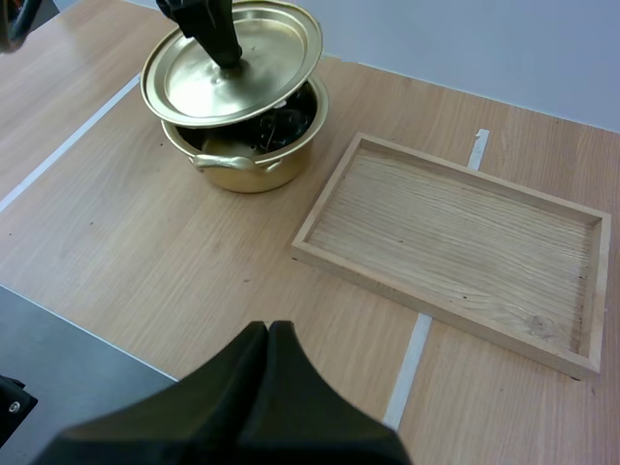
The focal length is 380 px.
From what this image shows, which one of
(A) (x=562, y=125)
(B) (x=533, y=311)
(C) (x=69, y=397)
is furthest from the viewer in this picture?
(A) (x=562, y=125)

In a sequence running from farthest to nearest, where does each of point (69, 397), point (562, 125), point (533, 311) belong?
point (562, 125) > point (533, 311) > point (69, 397)

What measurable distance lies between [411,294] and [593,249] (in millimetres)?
181

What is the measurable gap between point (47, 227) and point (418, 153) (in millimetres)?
393

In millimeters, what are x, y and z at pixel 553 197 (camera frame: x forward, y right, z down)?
(368, 237, -38)

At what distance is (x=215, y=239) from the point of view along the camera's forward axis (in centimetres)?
37.6

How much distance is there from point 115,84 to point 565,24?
0.537 meters

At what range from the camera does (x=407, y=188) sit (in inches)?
15.51

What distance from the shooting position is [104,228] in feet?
1.262

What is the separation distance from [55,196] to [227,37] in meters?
0.269

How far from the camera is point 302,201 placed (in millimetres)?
398

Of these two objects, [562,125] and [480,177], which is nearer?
[480,177]

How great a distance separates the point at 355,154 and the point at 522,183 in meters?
0.184

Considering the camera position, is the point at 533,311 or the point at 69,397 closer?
the point at 69,397

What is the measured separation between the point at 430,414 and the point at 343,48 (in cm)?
45.5

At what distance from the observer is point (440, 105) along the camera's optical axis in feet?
1.550

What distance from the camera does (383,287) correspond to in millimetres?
330

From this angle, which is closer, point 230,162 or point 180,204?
point 230,162

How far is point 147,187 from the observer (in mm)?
411

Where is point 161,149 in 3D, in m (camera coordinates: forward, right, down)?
(0.441, -0.178, -0.101)

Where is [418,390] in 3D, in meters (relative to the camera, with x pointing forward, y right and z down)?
(0.299, 0.084, 0.124)

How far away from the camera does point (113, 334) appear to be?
1.071ft

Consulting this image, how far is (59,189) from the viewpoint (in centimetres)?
41.3
